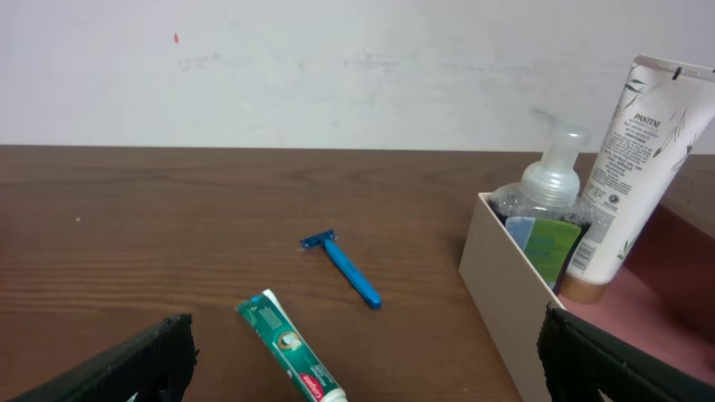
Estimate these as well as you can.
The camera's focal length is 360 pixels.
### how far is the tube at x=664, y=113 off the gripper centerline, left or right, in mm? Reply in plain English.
With respect to the gripper tips, the lateral displacement of the tube at x=664, y=113 is 216mm right.

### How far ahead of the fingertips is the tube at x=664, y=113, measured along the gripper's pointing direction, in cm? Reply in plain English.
Only counting the approach direction, the tube at x=664, y=113 is forward of the fingertip plane by 18.6cm.

